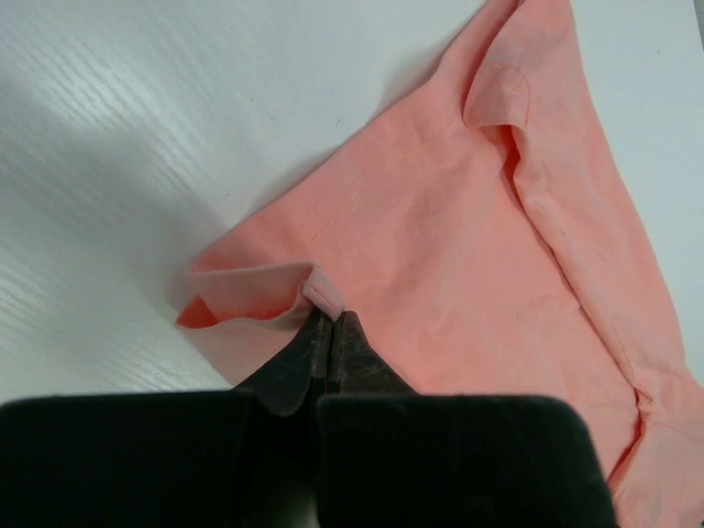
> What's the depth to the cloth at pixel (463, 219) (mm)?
Around 245 mm
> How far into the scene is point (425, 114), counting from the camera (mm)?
Around 218 mm
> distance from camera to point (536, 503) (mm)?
Around 30 mm
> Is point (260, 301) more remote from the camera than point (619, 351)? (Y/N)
N
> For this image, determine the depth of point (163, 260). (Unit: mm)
Around 181 mm
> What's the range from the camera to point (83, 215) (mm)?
Around 163 mm
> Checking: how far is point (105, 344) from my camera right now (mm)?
Around 177 mm
